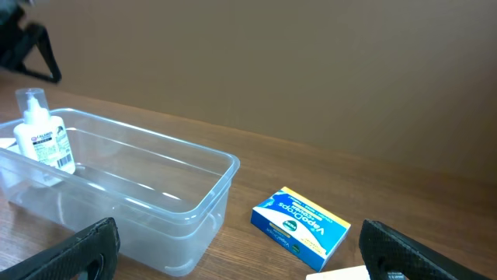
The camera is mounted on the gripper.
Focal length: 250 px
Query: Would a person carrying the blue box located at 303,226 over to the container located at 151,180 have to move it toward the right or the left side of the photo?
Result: Left.
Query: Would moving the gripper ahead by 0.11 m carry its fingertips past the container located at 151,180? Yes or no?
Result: No.
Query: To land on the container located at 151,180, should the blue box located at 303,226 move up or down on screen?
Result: Up.
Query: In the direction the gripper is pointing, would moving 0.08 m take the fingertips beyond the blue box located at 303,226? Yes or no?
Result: No.
